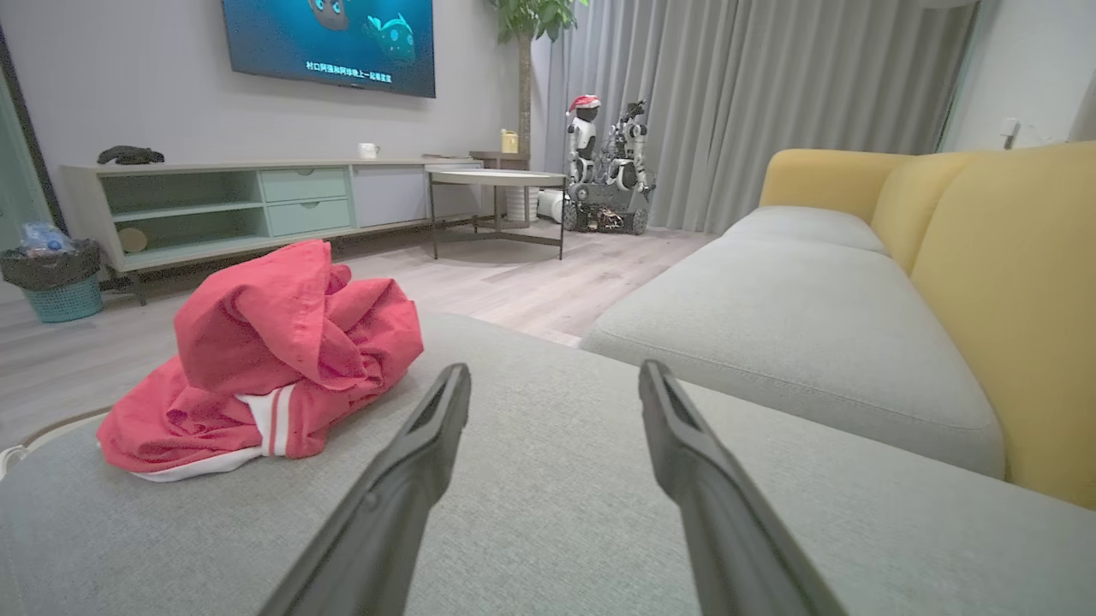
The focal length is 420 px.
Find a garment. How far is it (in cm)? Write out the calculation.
Position in the image: (298, 339)
Opposite edges: (187, 301), (322, 449)
Apparent span = sqrt((322 - 187)^2 + (449 - 301)^2) = 200 px
Actual span ≈ 14.0 cm
Distance = focal length * actual span / apparent span = 420 * 14.0 / 200 = 29.4 cm
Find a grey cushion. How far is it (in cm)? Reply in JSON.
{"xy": [793, 323], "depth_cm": 64.0}
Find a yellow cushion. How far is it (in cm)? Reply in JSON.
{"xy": [1003, 279], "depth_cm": 64.3}
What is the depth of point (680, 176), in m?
3.575
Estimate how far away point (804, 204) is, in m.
2.482
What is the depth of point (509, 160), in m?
3.121
